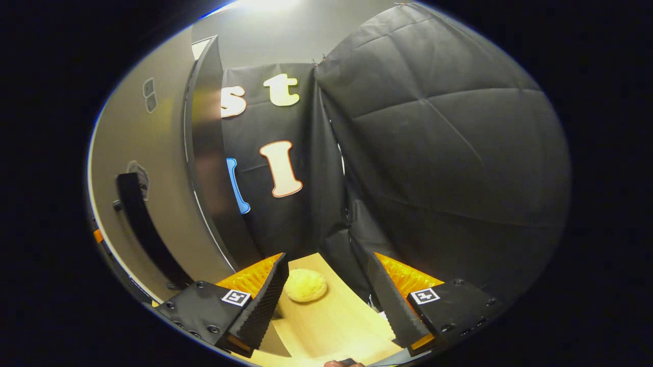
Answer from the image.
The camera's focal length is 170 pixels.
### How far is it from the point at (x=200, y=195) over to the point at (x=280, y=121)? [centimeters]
Around 69.0 cm, point to point.

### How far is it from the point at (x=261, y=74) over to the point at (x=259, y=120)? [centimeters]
Around 39.3 cm, point to point.

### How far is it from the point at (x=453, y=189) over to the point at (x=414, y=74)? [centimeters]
Around 39.1 cm, point to point.

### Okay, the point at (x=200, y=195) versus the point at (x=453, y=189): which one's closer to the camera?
I'd say the point at (x=200, y=195).

